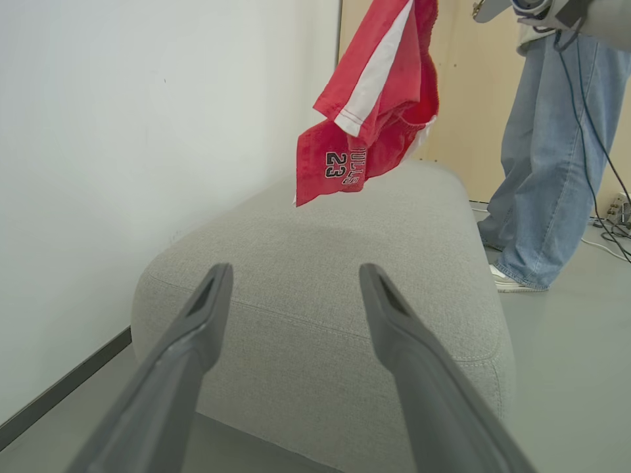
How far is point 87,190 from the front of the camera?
64.0cm

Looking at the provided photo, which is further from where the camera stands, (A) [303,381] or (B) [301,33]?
(B) [301,33]

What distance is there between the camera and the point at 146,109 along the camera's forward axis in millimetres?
738

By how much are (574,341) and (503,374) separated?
743 millimetres

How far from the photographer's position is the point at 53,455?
1.755 feet

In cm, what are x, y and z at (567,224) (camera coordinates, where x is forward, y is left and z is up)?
(92.1, -72.0, 3.5)

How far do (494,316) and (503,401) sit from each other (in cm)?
10.7

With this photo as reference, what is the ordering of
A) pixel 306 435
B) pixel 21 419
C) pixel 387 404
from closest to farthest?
1. pixel 387 404
2. pixel 306 435
3. pixel 21 419

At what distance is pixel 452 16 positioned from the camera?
65.40 inches

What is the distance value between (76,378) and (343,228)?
0.694 m

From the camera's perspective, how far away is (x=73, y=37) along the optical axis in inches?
21.94

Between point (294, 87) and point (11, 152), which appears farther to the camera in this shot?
point (294, 87)

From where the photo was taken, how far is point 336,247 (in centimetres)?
53.1

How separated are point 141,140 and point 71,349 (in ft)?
1.648

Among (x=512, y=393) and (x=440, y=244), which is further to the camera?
(x=440, y=244)

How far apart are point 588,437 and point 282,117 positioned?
138.3 cm

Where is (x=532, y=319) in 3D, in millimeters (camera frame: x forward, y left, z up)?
(979, -667, -256)

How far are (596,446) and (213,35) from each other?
133.4 cm

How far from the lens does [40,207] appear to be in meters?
0.559

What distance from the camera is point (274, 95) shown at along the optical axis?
4.187 feet

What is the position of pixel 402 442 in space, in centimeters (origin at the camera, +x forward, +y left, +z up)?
(37.9, -10.7, -25.3)

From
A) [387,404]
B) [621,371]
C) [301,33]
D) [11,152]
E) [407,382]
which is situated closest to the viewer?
[407,382]

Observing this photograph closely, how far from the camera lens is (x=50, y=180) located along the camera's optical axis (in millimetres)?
569
